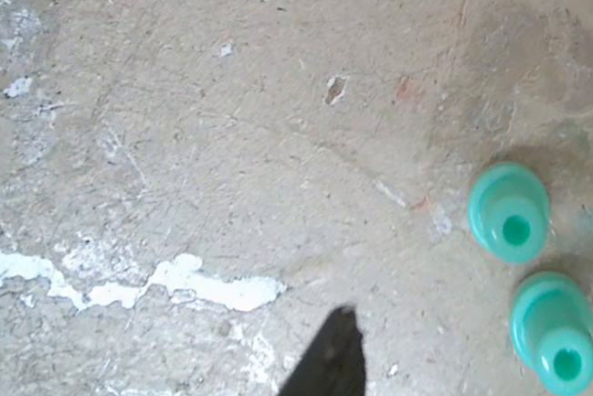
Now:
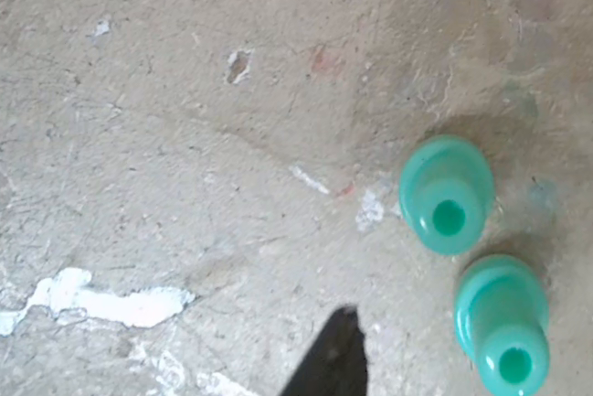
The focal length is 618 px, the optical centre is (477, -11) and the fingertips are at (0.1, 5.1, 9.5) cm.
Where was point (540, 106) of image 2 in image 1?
[591, 142]
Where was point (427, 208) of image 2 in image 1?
[498, 221]
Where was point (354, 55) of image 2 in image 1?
[433, 86]
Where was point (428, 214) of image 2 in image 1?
[498, 226]
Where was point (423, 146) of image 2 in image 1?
[489, 170]
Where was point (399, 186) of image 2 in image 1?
[467, 203]
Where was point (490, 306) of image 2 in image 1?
[543, 318]
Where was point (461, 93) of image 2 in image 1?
[523, 126]
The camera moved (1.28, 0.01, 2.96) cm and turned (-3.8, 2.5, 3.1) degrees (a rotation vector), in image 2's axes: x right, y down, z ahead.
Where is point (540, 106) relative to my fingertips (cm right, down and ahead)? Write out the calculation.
In image 1: (591, 142)
Lens distortion: small
With the camera's turn undone = (591, 142) rotated by (3.8, -2.5, -3.1) degrees = (569, 93)
Parallax in x = 569 − 540 = 29 px
Pixels from centre = 569 − 477 = 92 px
Depth = (focal length × move right − pixels from centre × move ahead) / parallax = (618 × 1.28 − 92 × 2.96) / 29 = (791.04 − 272.32) / 29 = 518.72 / 29 = 17.9 cm
Right of the camera ≈ 1.8 cm
Down from the camera ≈ 3.2 cm
Offset = (right, down, depth) − fingertips = (1.8, 3.2, 17.9) − (0.1, 5.1, 9.5) = (1.7, -1.9, 8.4) cm
Would the fingertips close on that exact spot? no
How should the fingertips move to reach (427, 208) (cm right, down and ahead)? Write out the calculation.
In image 1: (498, 221)
Lens distortion: small
With the camera's turn undone = (498, 221) rotated by (3.8, -2.5, -3.1) degrees = (482, 174)
Parallax in x = 482 − 427 = 55 px
Pixels from centre = 482 − 477 = 5 px
Depth = (focal length × move right − pixels from centre × move ahead) / parallax = (618 × 1.28 − 5 × 2.96) / 55 = (791.04 − 14.8) / 55 = 776.24 / 55 = 14.1 cm
Right of the camera ≈ -1.1 cm
Down from the camera ≈ 4.7 cm
Offset = (right, down, depth) − fingertips = (-1.1, 4.7, 14.1) − (0.1, 5.1, 9.5) = (-1.2, -0.4, 4.6) cm
Would the fingertips close on that exact spot? no
